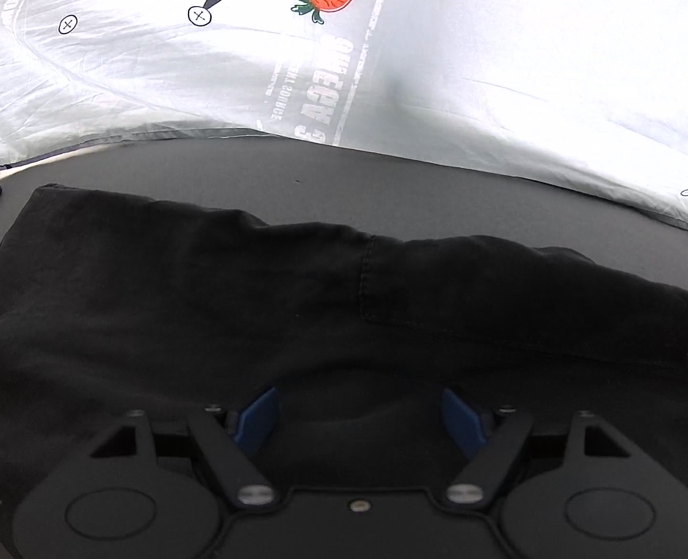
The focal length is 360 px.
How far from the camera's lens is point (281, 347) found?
0.16m

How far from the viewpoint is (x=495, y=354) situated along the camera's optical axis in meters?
0.15

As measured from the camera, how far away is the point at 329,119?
0.32 m

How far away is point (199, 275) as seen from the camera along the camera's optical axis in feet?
0.59

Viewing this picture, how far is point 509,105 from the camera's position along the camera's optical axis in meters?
0.28

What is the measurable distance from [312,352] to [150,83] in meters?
0.36

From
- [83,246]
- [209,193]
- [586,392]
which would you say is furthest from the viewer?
[209,193]

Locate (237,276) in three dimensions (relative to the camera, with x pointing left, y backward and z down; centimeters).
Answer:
(5.5, -17.8, -0.2)

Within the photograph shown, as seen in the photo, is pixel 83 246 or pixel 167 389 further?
pixel 83 246

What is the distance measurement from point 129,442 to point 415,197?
0.26m

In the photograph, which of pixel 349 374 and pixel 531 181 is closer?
pixel 349 374

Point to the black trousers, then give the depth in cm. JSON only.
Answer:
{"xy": [308, 307], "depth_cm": 16.7}

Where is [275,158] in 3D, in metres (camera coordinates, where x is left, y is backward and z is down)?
(0.068, -0.325, -0.118)

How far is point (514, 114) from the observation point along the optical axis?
0.28 metres

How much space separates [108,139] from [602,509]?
0.55 metres

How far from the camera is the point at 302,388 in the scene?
0.15 meters

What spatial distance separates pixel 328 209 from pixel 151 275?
14.0cm

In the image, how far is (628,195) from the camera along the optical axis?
0.30 m
